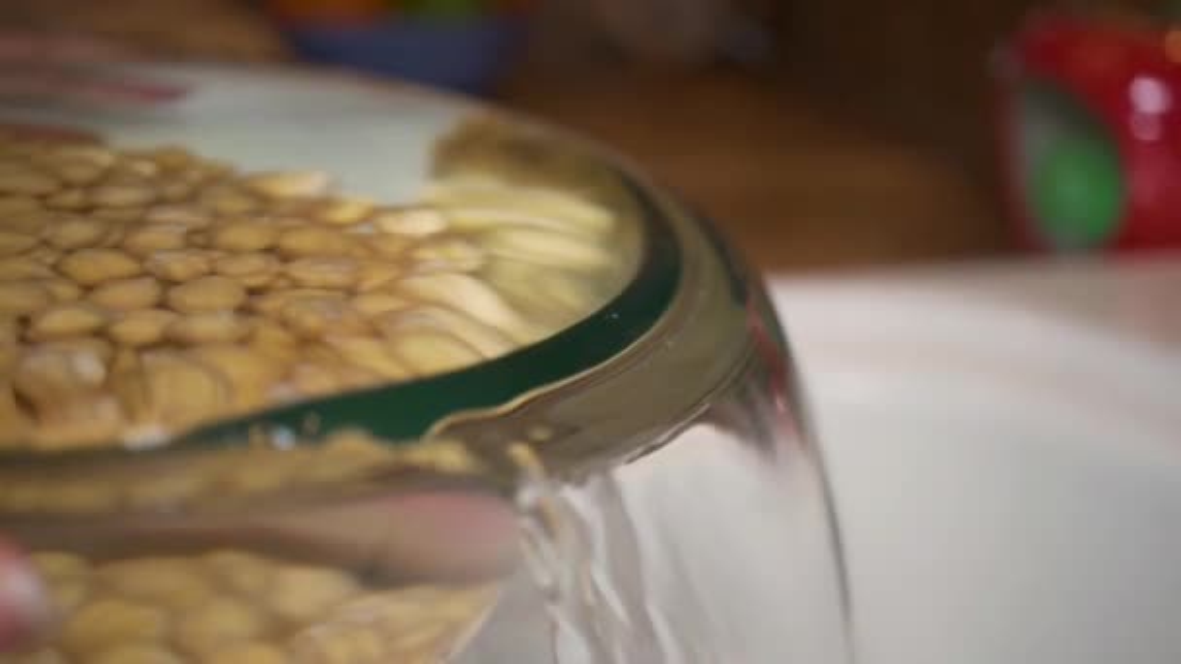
* **the blue bowl in background located at (x=420, y=49) depth (from camera):** 1.93 meters
* **length (the blue bowl in background located at (x=420, y=49)):** 0.23 meters
